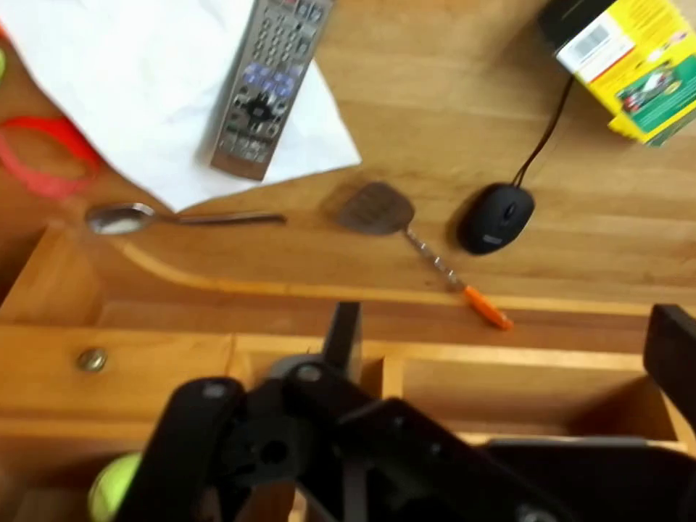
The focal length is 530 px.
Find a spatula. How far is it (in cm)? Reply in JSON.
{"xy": [434, 258], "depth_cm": 62.0}
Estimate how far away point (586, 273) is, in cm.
65.6
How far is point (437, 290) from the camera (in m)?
0.679
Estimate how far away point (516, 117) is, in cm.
46.7
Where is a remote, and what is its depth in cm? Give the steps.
Pixel: (260, 109)
Opposite edges: (231, 68), (298, 93)
Apparent size = √((298 - 231)² + (93 - 68)²) = 72 px
Real size ≈ 5.4 cm
Depth = focal length × real size / apparent size = 530 × 5.4 / 72 = 39.8 cm
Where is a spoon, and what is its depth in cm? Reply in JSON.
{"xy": [125, 218], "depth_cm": 53.3}
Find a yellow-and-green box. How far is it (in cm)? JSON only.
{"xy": [647, 72], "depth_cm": 39.2}
